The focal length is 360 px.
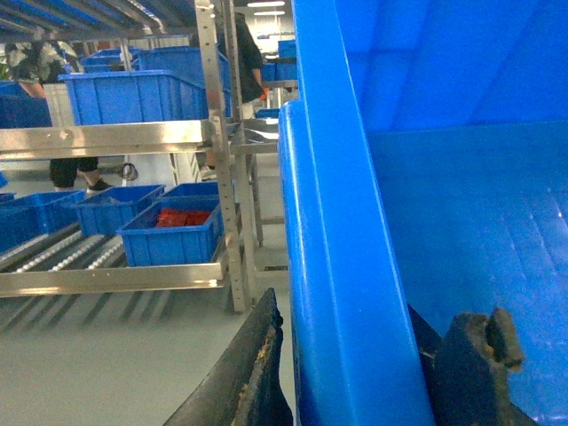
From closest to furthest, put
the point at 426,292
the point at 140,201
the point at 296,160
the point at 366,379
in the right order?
1. the point at 366,379
2. the point at 296,160
3. the point at 426,292
4. the point at 140,201

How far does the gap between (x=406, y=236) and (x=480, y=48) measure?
0.123m

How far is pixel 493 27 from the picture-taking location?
0.196m

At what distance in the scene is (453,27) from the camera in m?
0.194

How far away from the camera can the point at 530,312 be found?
22.2cm

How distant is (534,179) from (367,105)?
138 mm

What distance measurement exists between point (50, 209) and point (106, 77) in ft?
3.916

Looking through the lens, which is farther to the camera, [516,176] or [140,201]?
[140,201]

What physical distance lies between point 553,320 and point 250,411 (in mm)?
236

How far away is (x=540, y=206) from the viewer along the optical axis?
258 mm

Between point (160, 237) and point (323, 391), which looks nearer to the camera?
point (323, 391)

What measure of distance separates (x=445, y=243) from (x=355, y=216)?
0.620ft

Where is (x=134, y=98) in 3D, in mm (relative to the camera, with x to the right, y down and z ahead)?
(-511, -394, 1152)

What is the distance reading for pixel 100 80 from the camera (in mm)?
1123

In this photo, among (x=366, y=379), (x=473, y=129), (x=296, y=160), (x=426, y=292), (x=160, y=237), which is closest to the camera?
(x=366, y=379)

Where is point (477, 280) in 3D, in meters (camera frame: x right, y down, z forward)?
(0.120, 0.039, 0.231)

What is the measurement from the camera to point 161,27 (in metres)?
1.904

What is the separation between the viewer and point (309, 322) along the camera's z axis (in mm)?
74

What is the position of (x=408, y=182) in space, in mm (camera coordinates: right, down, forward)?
(86, -28, 267)

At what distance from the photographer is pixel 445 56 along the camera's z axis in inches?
8.49

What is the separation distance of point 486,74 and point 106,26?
2.155 m

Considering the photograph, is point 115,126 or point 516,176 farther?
point 115,126

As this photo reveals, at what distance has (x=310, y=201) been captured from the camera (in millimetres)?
85
